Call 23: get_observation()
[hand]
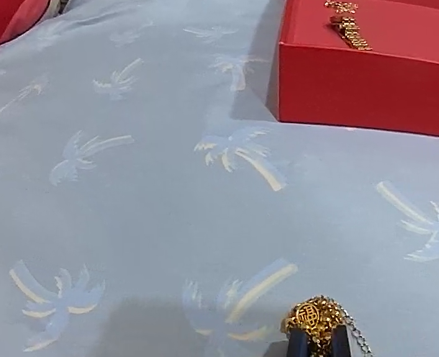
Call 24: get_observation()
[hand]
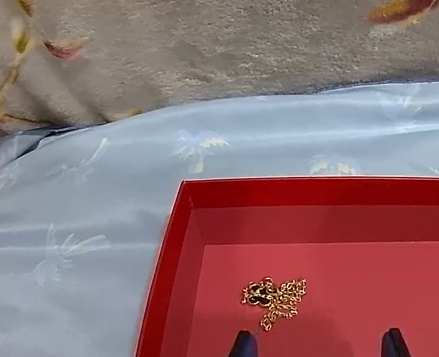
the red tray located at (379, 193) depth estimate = 7.1 in
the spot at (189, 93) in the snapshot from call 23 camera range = 9.6 in
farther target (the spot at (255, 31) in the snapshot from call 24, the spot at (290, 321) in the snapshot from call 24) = the spot at (255, 31) in the snapshot from call 24
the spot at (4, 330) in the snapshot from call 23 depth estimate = 5.4 in
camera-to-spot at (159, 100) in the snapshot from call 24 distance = 12.4 in
